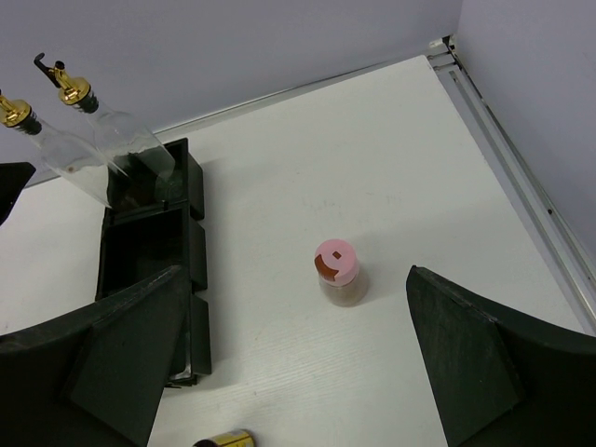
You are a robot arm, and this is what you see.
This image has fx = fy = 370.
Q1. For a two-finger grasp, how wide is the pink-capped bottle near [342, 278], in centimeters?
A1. Roughly 5.1 cm.

